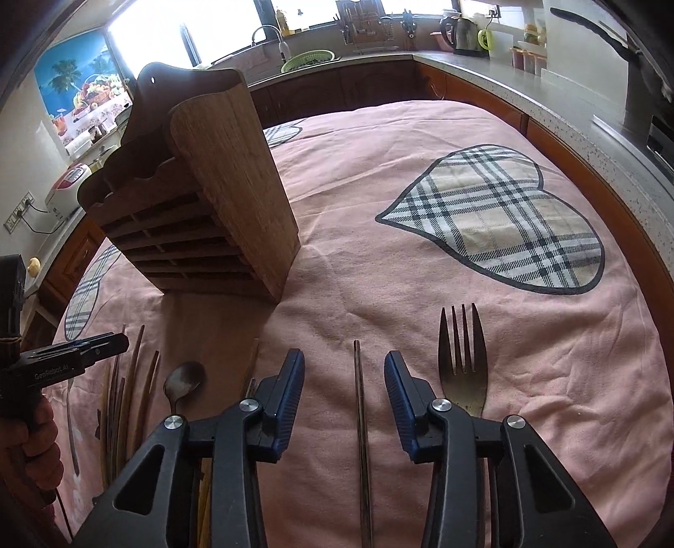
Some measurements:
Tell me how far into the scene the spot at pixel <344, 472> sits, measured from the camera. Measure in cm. I'd say 10.5 cm.
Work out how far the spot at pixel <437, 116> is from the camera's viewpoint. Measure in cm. 31.3 cm or so.
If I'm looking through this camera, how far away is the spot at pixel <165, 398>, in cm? It's 14.7 cm away.
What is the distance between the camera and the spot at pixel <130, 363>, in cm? It's roughly 16.7 cm from the lens.
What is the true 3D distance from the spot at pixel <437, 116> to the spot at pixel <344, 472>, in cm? I'd say 43.5 cm.
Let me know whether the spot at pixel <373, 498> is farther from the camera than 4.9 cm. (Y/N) Y
